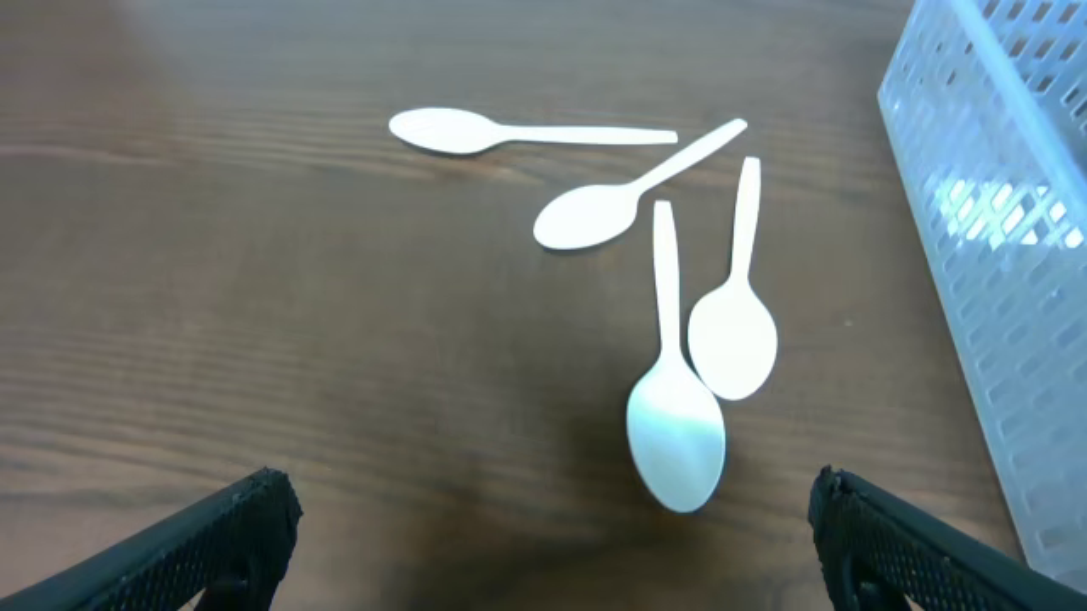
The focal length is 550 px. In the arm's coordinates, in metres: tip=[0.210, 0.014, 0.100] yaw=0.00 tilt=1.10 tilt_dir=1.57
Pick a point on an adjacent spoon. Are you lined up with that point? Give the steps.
Adjacent spoon: at (731, 330)
Spot straight below the gripper: (545, 607)
Error right in the picture: about 0.081 m
Error up in the picture: about 0.108 m
Picture right, in the arm's axes = (cos(yaw), sin(yaw)) = (cos(0.00), sin(0.00)) = (1.000, 0.000)
Picture up, in the arm's axes = (-sin(yaw), cos(yaw)) = (0.000, 1.000)
Move = error right * picture right + error up * picture up = 0.081 * (1.000, 0.000) + 0.108 * (0.000, 1.000) = (0.081, 0.108) m
New position = tip + move = (0.210, 0.014) + (0.081, 0.108) = (0.291, 0.122) m
Length of the move = sqrt(0.081^2 + 0.108^2) = 0.135 m
Lined up (within 0.02 m)? 0.135 >= 0.02, so no
